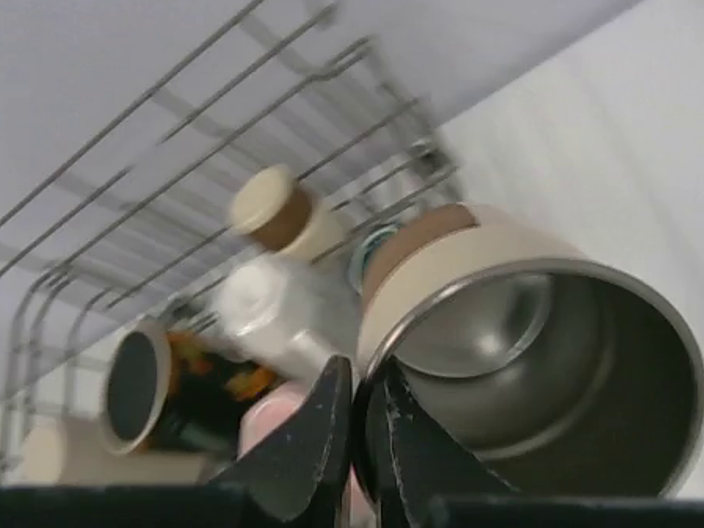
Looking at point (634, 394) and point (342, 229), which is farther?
point (342, 229)

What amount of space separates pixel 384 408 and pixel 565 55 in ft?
1.779

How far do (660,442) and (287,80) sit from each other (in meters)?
0.443

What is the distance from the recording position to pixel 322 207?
0.526m

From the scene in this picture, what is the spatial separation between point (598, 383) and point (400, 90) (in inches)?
16.62

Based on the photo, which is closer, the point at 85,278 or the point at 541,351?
the point at 541,351

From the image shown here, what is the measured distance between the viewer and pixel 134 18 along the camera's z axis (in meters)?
0.475

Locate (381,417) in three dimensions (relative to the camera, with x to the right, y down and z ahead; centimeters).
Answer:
(0.5, 2.6, 10.2)

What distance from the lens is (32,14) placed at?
461mm

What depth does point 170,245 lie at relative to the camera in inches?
25.63

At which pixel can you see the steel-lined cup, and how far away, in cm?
(546, 350), 19.2 cm

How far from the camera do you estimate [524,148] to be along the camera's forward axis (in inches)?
21.64

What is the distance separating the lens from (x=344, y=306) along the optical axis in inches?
18.07

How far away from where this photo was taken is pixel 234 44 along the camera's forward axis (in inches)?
19.91

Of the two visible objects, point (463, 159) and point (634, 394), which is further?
point (463, 159)

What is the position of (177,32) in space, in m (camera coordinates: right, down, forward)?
(-0.135, -0.181, 0.490)

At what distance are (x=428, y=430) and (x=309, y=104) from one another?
0.466m

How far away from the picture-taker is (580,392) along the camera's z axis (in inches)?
7.07
